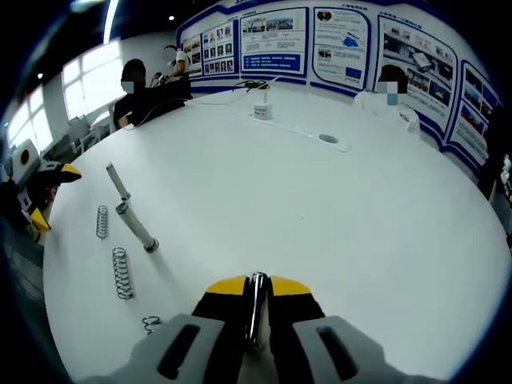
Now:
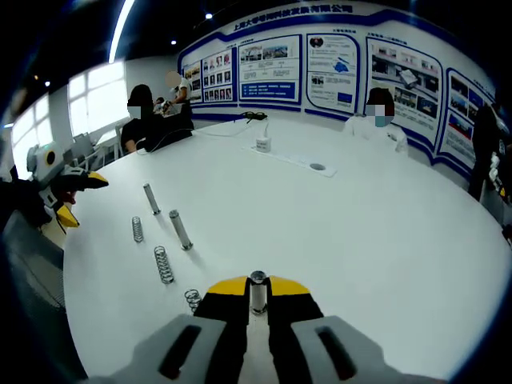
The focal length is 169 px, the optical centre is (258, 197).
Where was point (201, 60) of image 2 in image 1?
[201, 33]
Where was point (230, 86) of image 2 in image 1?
[232, 57]
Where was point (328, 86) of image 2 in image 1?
[336, 60]
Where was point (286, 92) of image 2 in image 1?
[291, 64]
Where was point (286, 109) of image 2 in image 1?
[290, 81]
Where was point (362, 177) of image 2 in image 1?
[381, 156]
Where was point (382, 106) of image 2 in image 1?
[395, 83]
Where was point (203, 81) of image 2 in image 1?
[203, 54]
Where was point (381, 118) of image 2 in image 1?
[393, 95]
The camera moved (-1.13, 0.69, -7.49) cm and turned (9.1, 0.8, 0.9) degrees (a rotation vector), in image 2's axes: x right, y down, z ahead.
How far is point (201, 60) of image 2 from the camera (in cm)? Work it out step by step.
Same point in image 1: (201, 33)
Lens distortion: too large to triangulate
Depth by eye ≈ 263.9 cm
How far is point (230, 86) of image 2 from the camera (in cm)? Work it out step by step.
Same point in image 1: (232, 57)
Lens distortion: too large to triangulate
Depth by eye ≈ 253.1 cm
